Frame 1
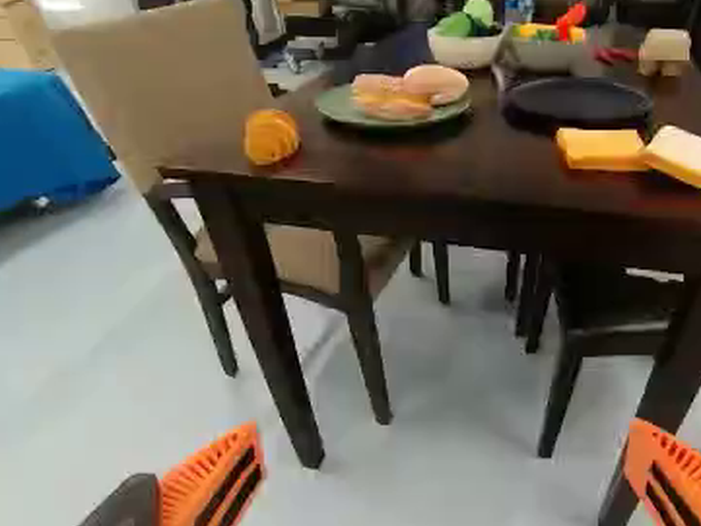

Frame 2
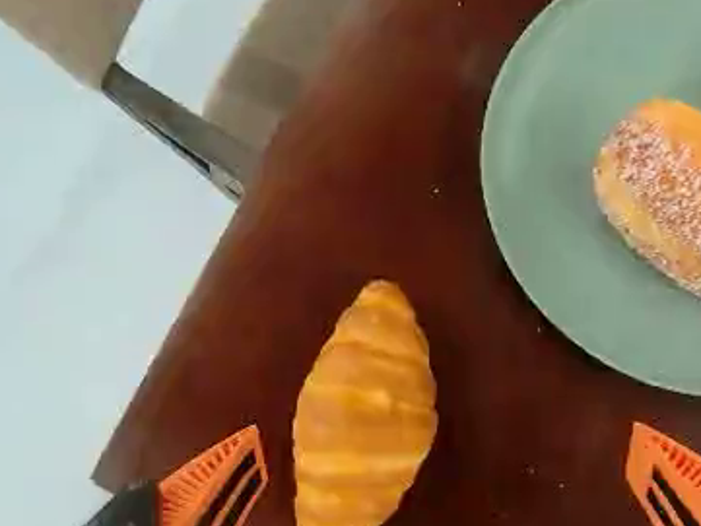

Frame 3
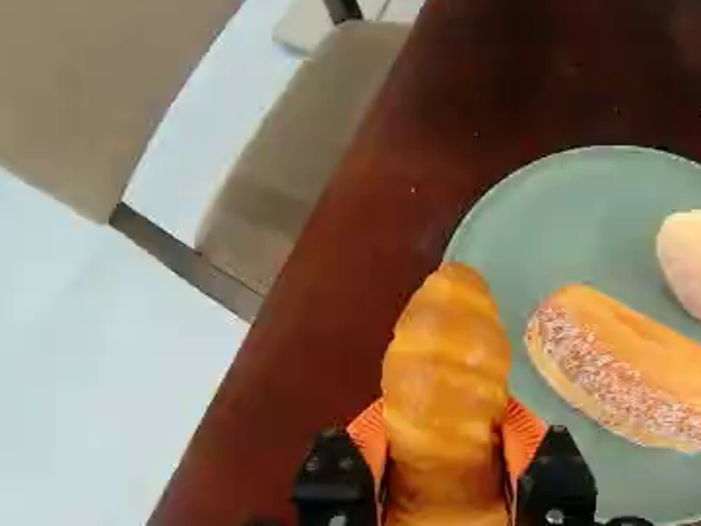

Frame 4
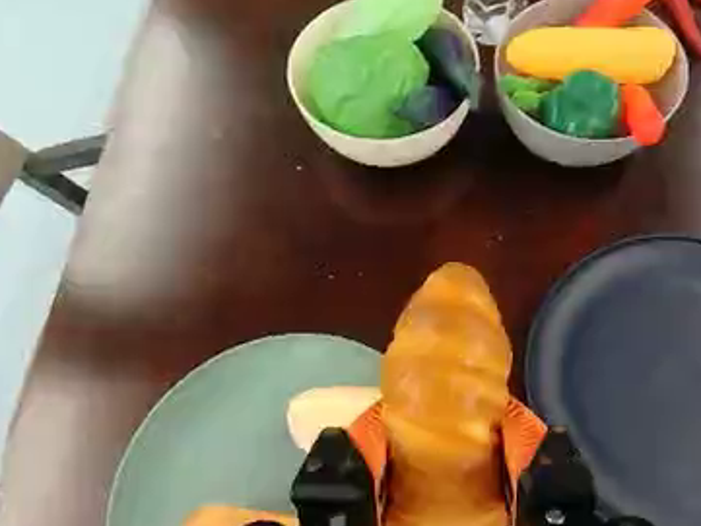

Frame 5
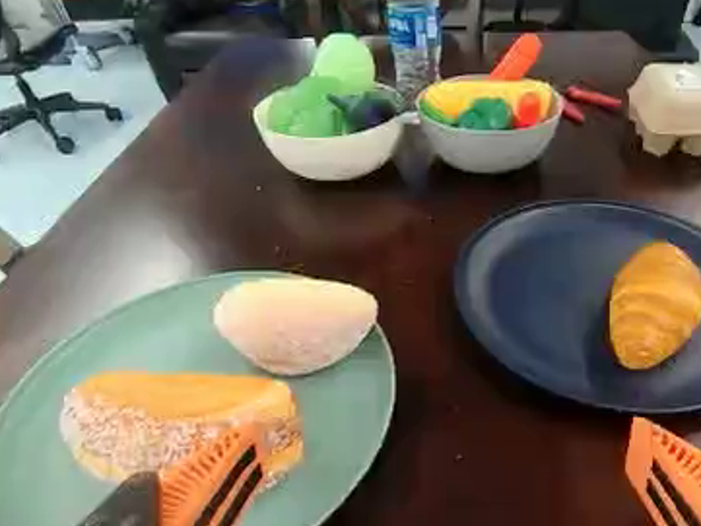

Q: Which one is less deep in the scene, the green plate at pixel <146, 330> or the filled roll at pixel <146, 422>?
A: The filled roll.
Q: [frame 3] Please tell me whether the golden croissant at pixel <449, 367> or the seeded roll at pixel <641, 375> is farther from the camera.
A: The seeded roll.
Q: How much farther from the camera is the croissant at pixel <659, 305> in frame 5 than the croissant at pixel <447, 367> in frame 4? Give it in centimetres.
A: 13.8cm.
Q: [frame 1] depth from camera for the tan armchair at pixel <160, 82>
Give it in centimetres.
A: 103.5cm.
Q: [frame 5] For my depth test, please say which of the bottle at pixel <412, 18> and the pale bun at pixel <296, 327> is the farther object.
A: The bottle.
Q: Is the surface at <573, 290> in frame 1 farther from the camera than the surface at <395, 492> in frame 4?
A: Yes.
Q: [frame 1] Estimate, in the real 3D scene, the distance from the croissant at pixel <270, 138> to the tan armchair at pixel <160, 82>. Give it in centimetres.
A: 50.3cm.
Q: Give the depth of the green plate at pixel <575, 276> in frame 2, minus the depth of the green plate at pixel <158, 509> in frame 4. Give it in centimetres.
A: -11.4cm.
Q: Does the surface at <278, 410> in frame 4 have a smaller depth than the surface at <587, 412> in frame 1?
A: Yes.
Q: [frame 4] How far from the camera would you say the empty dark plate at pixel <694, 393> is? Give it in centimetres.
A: 30.9cm.
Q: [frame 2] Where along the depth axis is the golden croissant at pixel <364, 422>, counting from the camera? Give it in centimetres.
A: 20.5cm.
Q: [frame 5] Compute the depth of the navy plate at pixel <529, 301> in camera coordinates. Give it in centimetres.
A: 36.0cm.
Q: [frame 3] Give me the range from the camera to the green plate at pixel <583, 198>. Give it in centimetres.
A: 31.9cm.
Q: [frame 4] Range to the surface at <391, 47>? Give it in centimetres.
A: 39.7cm.
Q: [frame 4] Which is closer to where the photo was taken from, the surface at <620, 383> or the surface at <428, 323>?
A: The surface at <428, 323>.
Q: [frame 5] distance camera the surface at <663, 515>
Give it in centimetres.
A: 12.5cm.
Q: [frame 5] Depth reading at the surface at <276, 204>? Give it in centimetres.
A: 54.5cm.
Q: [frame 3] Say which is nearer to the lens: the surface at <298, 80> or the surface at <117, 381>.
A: The surface at <298, 80>.
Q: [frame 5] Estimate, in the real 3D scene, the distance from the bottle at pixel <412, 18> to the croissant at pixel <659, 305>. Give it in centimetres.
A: 46.2cm.
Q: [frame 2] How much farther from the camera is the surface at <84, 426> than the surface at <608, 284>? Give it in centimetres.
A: 82.6cm.
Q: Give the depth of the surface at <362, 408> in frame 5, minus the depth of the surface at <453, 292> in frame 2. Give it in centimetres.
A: 3.9cm.
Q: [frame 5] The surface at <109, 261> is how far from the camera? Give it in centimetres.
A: 49.5cm.
